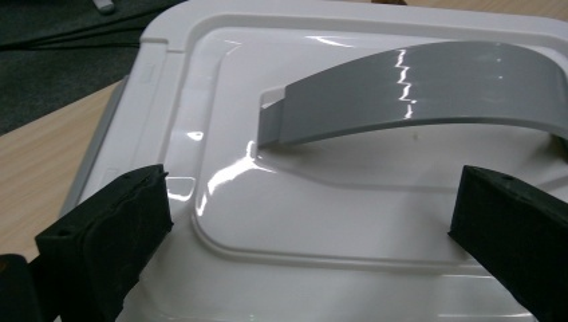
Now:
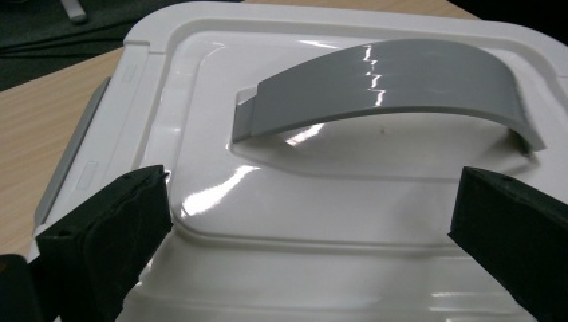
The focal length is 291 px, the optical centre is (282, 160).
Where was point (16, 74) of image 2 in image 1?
[53, 65]
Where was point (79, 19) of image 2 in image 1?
[107, 9]
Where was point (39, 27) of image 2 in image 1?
[68, 18]
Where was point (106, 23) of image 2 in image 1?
[133, 12]
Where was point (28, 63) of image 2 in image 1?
[63, 54]
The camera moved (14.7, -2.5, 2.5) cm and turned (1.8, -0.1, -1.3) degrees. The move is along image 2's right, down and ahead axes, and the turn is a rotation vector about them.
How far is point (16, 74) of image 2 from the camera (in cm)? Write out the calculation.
In image 1: (53, 65)
Lens distortion: small
Corrected for the turn = (53, 65) rotated by (-1.8, 0.1, 1.3) degrees = (58, 70)
Parallax in x = 58 − 16 = 42 px
Pixels from centre = 58 − 282 = -224 px
Depth = (focal length × move right − pixels from centre × move ahead) ÷ parallax = (291 × 14.7 − (-224) × 2.5) ÷ 42 = (4277.7 − (-560)) ÷ 42 = 4837.7 ÷ 42 = 115.2 cm
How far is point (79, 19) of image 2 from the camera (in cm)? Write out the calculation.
In image 1: (107, 9)
Lens distortion: small
Corrected for the turn = (107, 9) rotated by (-1.8, 0.1, 1.3) degrees = (114, 17)
Parallax in x = 114 − 79 = 35 px
Pixels from centre = 114 − 282 = -168 px
Depth = (focal length × move right − pixels from centre × move ahead) ÷ parallax = (291 × 14.7 − (-168) × 2.5) ÷ 35 = (4277.7 − (-420)) ÷ 35 = 4697.7 ÷ 35 = 134.2 cm
